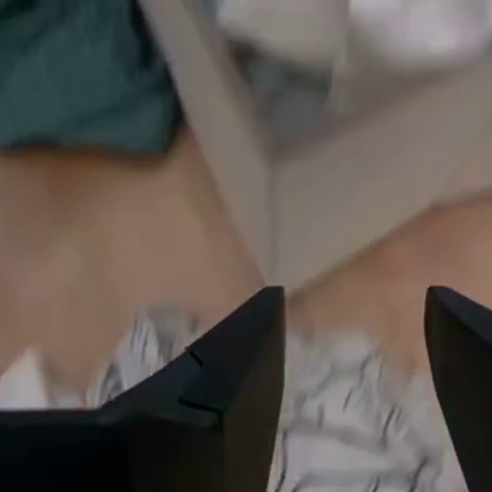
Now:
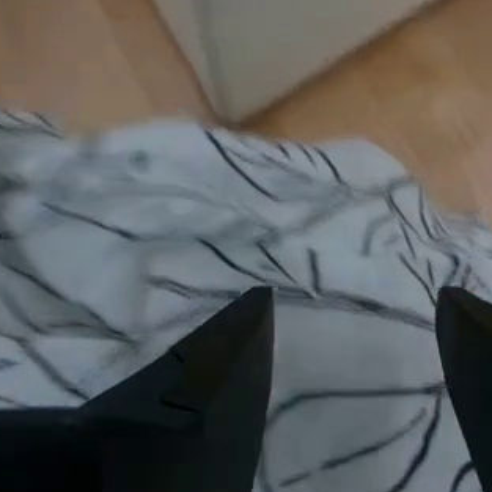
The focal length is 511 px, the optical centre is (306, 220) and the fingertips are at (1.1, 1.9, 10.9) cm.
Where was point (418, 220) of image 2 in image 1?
[375, 388]
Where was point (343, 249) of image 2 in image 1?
[336, 403]
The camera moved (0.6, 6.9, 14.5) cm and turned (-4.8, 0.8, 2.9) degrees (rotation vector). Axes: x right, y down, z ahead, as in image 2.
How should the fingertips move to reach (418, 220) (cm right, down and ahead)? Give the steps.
In image 1: (375, 388)
Lens distortion: small
With the camera's turn undone = (375, 388) rotated by (4.8, -0.8, -2.9) degrees = (373, 338)
Parallax in y = 338 - 220 = 118 px
Pixels from centre = 338 - 220 = 118 px
Depth = (focal length * move down - pixels from centre * move ahead) / parallax = (511 * 6.9 - 118 * 14.5) / 118 = (3525.9 - 1711) / 118 = 1814.9 / 118 = 15.4 cm
Right of the camera = (x - centre x) * depth / focal length = (418 - 306) * 15.4 / 511 = 3.4 cm
Down from the camera = (y - centre y) * depth / focal length = (220 - 220) * 15.4 / 511 = 0.0 cm
Offset = (right, down, depth) - fingertips = (3.4, 0.0, 15.4) - (1.1, 1.9, 10.9) = (2.3, -1.9, 4.5) cm
If I closed now, would that point be between the fingertips? no
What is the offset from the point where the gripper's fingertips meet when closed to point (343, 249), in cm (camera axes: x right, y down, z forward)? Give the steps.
In image 1: (336, 403)
Lens distortion: small
With the camera's turn undone = (336, 403) rotated by (4.8, -0.8, -2.9) degrees = (336, 354)
Parallax in y = 354 - 249 = 105 px
Pixels from centre = 354 - 220 = 134 px
Depth = (focal length * move down - pixels from centre * move ahead) / parallax = (511 * 6.9 - 134 * 14.5) / 105 = (3525.9 - 1943) / 105 = 1582.9 / 105 = 15.1 cm
Right of the camera = (x - centre x) * depth / focal length = (343 - 306) * 15.1 / 511 = 1.1 cm
Down from the camera = (y - centre y) * depth / focal length = (249 - 220) * 15.1 / 511 = 0.9 cm
Offset = (right, down, depth) - fingertips = (1.1, 0.9, 15.1) - (1.1, 1.9, 10.9) = (0.0, -1.0, 4.2) cm
If I closed now, would that point be between the fingertips? no
